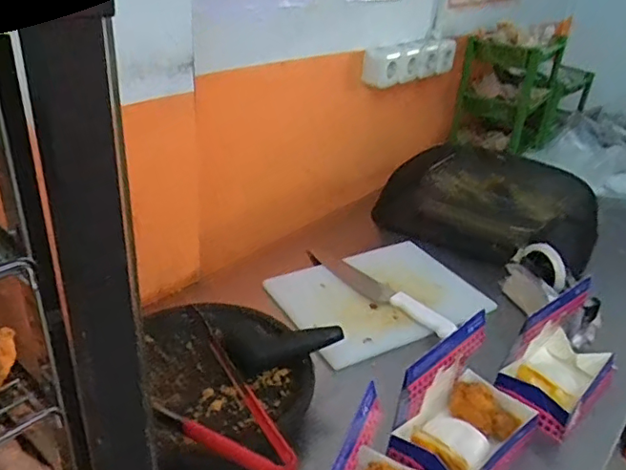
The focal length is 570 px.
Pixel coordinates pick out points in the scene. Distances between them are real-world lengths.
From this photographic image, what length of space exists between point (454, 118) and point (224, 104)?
639 mm

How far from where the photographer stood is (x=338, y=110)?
1.232 meters

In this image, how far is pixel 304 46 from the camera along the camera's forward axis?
1.153 meters

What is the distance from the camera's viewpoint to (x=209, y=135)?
120.6cm

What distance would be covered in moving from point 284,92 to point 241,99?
0.299 ft

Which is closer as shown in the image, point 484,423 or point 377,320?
point 484,423

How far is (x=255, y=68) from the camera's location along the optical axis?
1.146m

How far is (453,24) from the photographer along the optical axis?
51.84 inches

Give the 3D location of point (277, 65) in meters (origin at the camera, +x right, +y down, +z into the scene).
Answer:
(-0.072, -0.340, 1.136)

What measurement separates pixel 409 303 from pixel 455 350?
0.227 m

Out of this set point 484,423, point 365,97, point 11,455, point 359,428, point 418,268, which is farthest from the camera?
point 365,97

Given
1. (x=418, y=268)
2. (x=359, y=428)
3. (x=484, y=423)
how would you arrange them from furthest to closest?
(x=418, y=268)
(x=484, y=423)
(x=359, y=428)

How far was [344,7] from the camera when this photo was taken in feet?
3.684

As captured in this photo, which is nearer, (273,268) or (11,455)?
(11,455)

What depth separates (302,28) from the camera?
1137mm

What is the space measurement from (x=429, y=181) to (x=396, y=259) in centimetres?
23.8

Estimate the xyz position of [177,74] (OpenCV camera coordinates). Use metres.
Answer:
(-0.195, -0.231, 0.820)

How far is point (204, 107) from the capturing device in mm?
1184

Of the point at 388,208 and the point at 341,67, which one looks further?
the point at 388,208

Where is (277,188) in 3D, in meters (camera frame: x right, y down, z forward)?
(-0.079, -0.102, 1.253)

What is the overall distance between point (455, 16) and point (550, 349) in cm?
80.4

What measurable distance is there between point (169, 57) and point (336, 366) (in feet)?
1.701

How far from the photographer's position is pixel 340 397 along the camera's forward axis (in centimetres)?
84.5
